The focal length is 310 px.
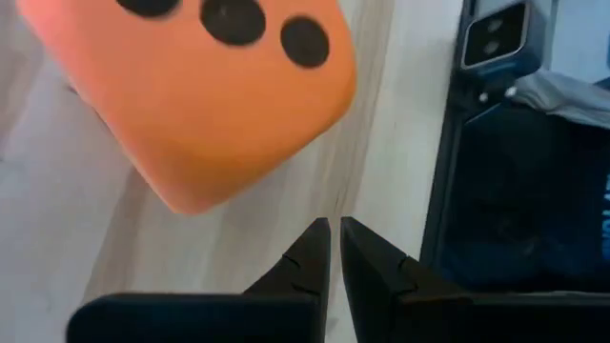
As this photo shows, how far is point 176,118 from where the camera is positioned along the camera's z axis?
0.241ft

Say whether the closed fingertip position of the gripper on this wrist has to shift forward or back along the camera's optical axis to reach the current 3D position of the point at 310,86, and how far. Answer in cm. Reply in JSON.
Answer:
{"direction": "back", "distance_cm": 2.0}

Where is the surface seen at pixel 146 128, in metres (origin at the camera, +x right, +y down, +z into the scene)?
(-0.037, -0.011, 0.071)

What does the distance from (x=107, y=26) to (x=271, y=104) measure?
0.133 ft

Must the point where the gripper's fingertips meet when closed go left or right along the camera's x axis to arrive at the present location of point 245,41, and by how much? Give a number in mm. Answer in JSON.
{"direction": "left", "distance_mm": 27}

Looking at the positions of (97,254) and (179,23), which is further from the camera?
(97,254)

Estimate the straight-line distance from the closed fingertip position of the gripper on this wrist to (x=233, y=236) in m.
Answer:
0.070

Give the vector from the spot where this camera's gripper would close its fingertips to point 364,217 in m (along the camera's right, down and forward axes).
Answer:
(0.026, 0.009, 0.088)

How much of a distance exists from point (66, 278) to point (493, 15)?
0.299 m

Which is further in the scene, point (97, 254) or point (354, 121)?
point (354, 121)

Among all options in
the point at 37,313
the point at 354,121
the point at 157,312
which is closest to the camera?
the point at 157,312

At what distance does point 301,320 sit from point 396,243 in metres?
0.188

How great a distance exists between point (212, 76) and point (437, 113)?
201 mm

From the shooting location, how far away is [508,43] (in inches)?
8.12

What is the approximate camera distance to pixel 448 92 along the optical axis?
241 mm

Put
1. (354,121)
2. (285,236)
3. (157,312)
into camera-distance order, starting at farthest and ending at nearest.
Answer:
(354,121)
(285,236)
(157,312)

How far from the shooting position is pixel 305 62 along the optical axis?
0.293 feet

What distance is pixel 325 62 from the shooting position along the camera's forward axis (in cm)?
9.2

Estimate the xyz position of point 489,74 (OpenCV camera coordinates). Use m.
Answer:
(0.129, -0.071, 0.218)

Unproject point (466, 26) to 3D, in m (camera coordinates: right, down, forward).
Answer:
(0.130, -0.121, 0.250)

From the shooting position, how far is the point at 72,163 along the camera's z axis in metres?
0.129

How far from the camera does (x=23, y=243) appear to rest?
0.394ft

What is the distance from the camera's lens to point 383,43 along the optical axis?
8.37 inches

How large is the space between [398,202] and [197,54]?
170 mm

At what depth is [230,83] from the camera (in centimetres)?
7.9

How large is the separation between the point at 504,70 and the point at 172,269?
0.239 metres

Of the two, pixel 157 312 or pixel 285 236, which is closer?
pixel 157 312
